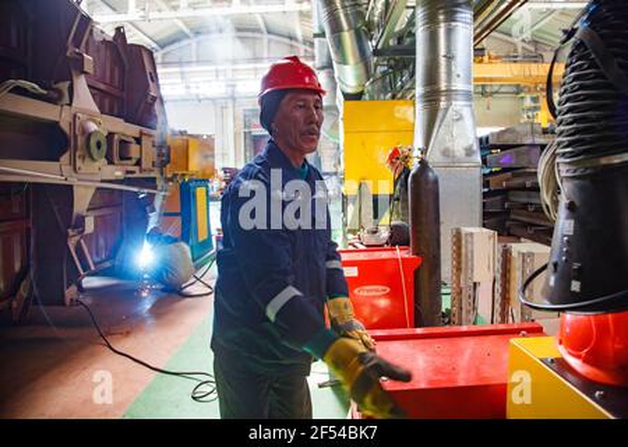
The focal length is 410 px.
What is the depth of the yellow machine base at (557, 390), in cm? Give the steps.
Opposite edges: (506, 416), (621, 416)
Actual span ≈ 32.2 cm
Span in the image = 621 - 506 = 115 px
Depth = focal length × actual span / span in the image = 410 × 32.2 / 115 = 114.8 cm
